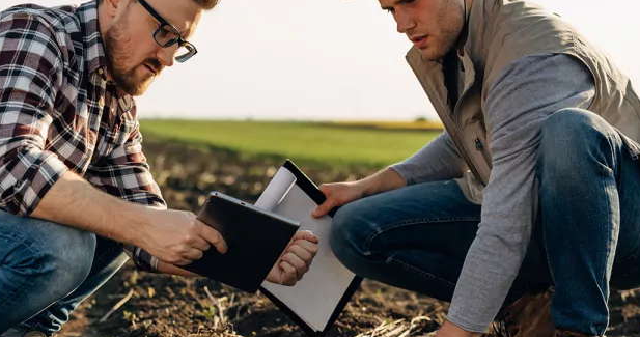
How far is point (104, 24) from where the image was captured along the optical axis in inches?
125

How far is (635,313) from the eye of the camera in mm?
5124

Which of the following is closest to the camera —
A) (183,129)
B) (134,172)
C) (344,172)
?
(134,172)

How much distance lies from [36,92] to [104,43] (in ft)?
1.21

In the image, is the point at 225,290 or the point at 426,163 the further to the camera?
the point at 225,290

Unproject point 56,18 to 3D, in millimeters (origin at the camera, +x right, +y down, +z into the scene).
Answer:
(-907, -519, 3116)

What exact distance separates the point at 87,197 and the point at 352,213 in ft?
4.29

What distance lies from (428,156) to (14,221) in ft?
6.26

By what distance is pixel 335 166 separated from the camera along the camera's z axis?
38.1 feet

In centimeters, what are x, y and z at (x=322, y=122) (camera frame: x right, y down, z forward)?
(4, -121, 2464)

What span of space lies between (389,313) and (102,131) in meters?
1.98

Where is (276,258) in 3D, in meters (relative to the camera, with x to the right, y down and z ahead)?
(-0.15, 0.30, 3.10)

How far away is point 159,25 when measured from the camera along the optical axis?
316cm

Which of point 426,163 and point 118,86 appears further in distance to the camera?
point 426,163

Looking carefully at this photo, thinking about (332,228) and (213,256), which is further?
(332,228)

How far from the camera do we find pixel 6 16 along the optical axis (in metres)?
3.05

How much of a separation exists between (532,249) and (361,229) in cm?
67

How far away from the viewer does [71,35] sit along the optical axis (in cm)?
312

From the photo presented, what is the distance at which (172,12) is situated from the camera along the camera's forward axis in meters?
3.15

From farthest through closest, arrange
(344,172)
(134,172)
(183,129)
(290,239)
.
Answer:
(183,129) > (344,172) > (134,172) > (290,239)

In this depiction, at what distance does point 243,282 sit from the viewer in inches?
125

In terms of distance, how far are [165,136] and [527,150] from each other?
1462 cm

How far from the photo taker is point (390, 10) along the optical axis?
345 cm
